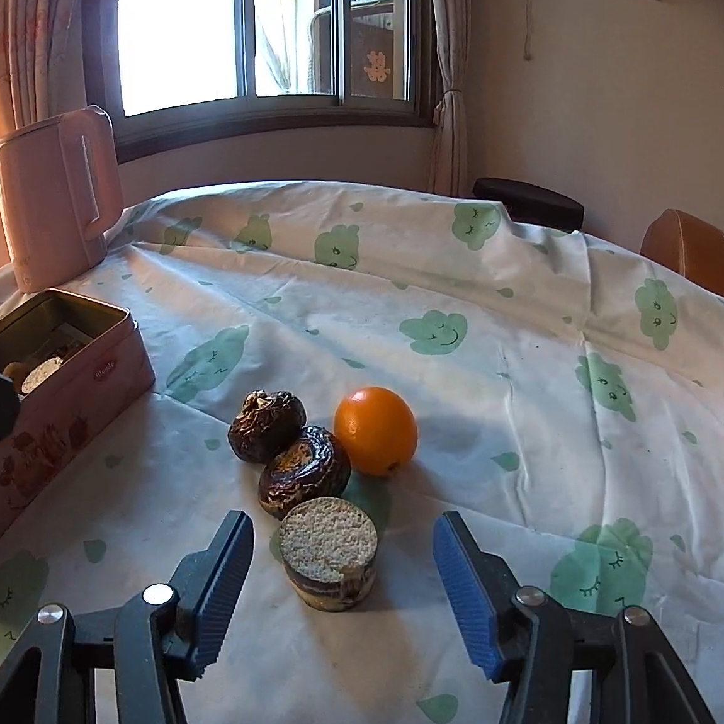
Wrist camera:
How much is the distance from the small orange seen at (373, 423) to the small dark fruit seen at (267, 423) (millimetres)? 43 mm
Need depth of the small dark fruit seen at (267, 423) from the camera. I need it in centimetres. 15.6 cm
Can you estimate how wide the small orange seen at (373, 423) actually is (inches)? 1.3 in
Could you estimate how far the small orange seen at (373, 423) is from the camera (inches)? 6.2 in
